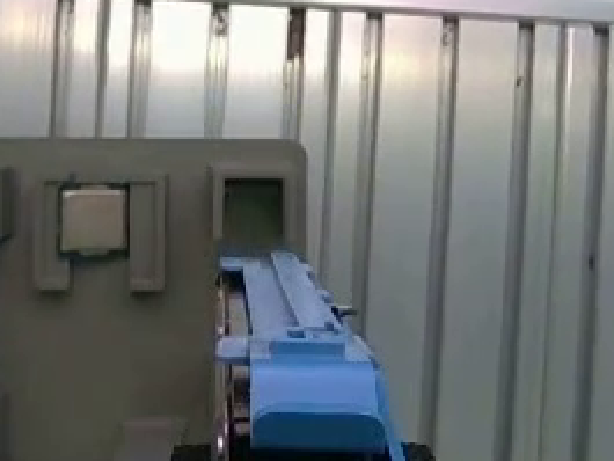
- Locate the grey holder at pixel (22,381) first; is the disk on its left or right side in the image? Return JSON.
- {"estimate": "right"}
- Does the chip come in wider than 1.5 cm? Return JSON.
- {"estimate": true}
- From the chip at pixel (93,221), in which camera directions and by how much does the grey holder at pixel (22,381) lie? Left/right, up/down, forward/back please. [centimetres] Use signs: + is right and down and forward. Return JSON.
- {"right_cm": -3.7, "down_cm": 8.1, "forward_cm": 0.7}
